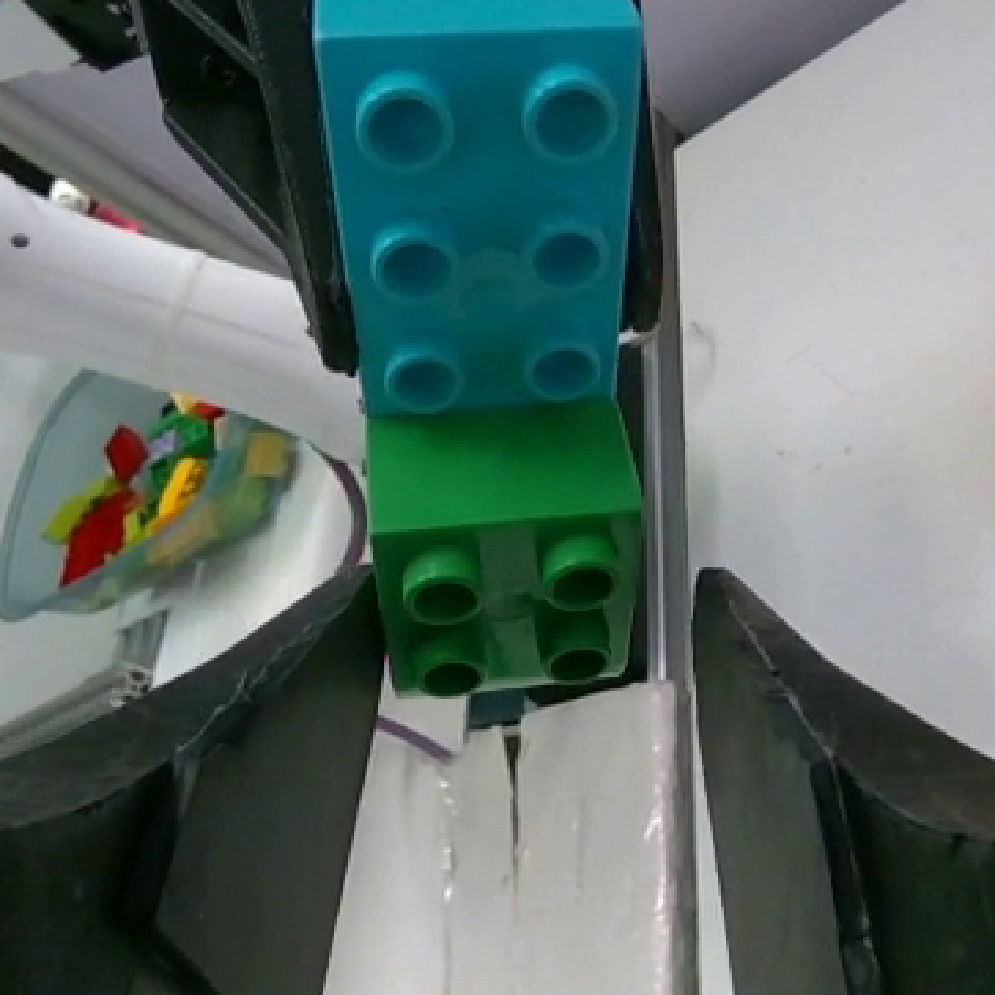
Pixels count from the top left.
Input: Does a 5.3 centimetres opening suffice to grasp the green brick seen at <502, 511> across its width? Return a boolean.
Output: true
Input: What's the z-distance of the green brick seen at <502, 511> from the camera, in centimetres? Just the number.
Output: 12.2
